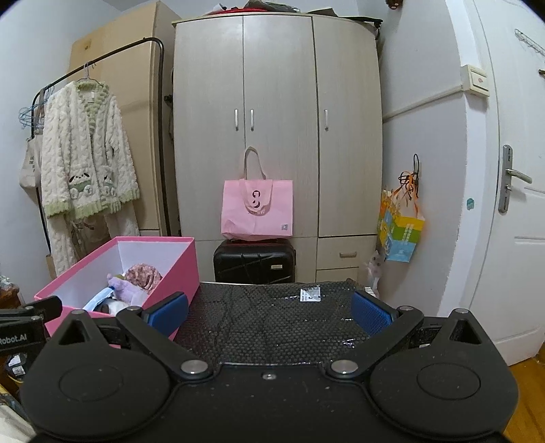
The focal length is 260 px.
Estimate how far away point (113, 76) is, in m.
1.065
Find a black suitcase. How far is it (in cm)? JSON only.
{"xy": [264, 262], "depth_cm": 107.8}
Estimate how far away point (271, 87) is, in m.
1.057
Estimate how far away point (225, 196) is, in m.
1.133
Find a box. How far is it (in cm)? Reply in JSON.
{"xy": [80, 280], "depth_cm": 37.9}
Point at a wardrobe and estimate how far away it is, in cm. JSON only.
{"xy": [290, 87], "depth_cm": 106.0}
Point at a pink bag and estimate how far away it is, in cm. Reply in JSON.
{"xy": [258, 208], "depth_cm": 111.9}
